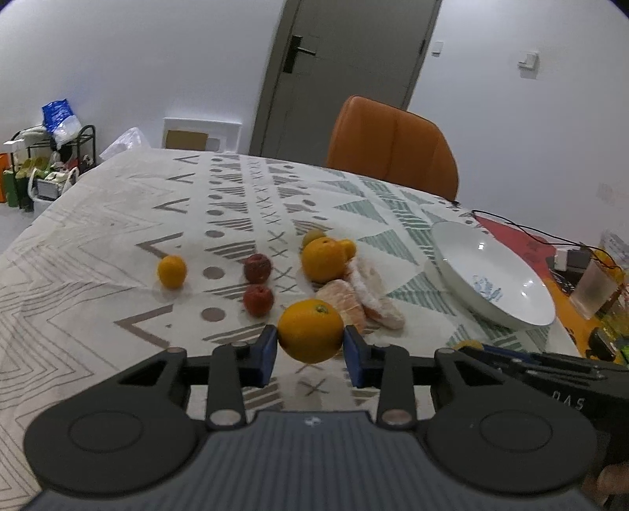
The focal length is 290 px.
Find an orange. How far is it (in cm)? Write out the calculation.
Position in the image: (311, 325)
Opposite edges: (310, 299), (310, 363)
Apparent size = 363 - 299 = 64 px
Actual size: about 3.4 cm
Depth = focal length * actual size / apparent size = 290 * 3.4 / 64 = 15.4 cm
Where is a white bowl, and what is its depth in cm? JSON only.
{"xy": [483, 272], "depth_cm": 37.4}
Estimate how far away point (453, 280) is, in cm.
29.0
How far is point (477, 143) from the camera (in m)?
1.106
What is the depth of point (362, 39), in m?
1.319
